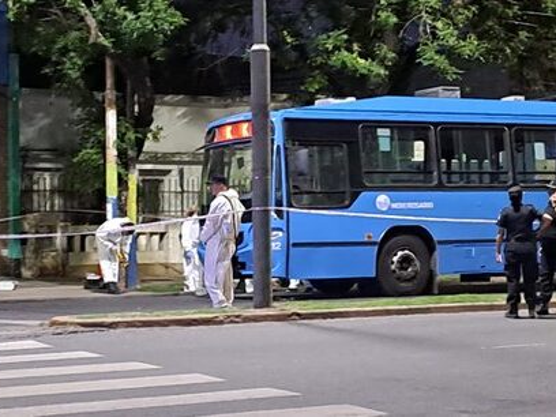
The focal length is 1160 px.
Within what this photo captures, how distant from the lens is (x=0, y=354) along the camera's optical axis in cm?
1176

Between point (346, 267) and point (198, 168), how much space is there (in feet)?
34.8

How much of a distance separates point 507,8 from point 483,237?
651 centimetres

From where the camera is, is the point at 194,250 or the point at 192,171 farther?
the point at 192,171

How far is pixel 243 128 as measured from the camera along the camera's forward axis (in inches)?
745

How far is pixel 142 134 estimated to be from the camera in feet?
78.7

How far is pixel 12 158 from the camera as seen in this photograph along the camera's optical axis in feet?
85.3

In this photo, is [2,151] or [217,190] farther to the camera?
[2,151]

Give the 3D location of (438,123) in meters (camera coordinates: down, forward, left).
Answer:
(-1.42, 19.56, -2.67)

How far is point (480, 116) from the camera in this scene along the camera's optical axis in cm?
1994

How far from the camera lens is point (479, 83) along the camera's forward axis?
31088 mm

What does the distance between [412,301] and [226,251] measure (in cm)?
299

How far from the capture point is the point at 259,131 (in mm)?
15979

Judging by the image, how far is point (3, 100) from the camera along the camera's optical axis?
1018 inches

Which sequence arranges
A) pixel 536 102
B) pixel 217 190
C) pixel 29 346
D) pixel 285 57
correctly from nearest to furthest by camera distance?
pixel 29 346
pixel 217 190
pixel 536 102
pixel 285 57

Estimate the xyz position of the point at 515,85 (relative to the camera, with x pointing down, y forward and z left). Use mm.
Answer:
(-3003, 28589, -5785)

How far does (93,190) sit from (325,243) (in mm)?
8179

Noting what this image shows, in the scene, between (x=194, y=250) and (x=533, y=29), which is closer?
(x=194, y=250)

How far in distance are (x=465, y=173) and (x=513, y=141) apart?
1.14 metres

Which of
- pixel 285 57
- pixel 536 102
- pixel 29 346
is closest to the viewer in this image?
pixel 29 346

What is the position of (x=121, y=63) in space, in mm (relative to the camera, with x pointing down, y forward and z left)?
(-2856, 22805, 3069)

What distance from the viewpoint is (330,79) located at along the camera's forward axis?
24263mm

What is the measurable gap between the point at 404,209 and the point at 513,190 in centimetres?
372
